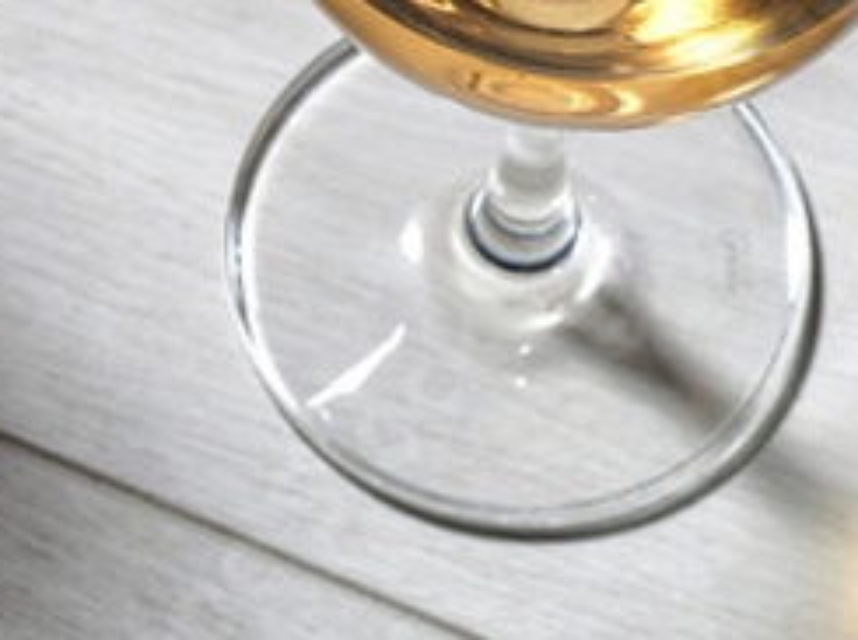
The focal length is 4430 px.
Not the pixel distance, the real one: how far is the spot at pixel column 485, row 480 from the glass foot located at column 513, row 337?
approx. 2.1 cm
Find the distance between the glass foot and the camera.
approx. 57.5 cm
Range to the spot at pixel column 485, row 480?
approx. 56.6 cm
Estimate how far from the lens the spot at pixel column 232, row 417 is.
approx. 56.2 cm
Tell me the distance from the viewpoint to the spot at pixel column 239, row 382.
approx. 56.3 cm
How far is it from the spot at pixel column 232, row 417 over to the spot at pixel column 239, row 382?
approx. 0.5 cm
Give me the depth of the spot at pixel column 390, row 145.
approx. 57.8 cm
